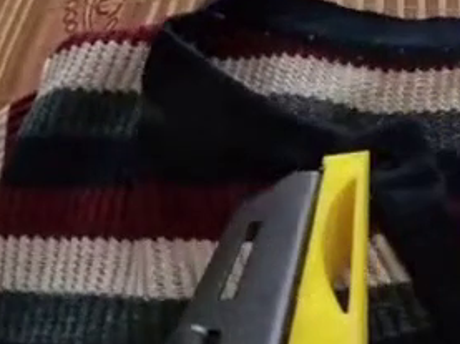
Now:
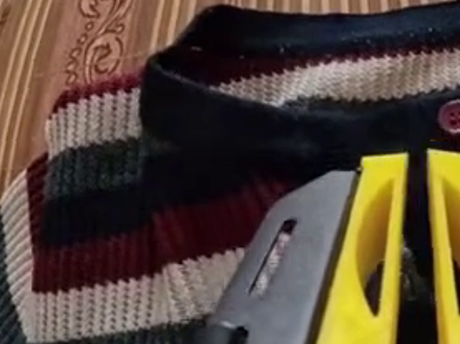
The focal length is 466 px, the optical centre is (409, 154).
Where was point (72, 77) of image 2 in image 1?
[71, 15]
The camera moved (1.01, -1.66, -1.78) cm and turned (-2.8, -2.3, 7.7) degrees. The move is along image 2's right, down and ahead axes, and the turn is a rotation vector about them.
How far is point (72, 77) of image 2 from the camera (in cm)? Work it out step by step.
Match in image 1: (71, 15)
Lens distortion: too large to triangulate
Estimated depth: about 25.8 cm
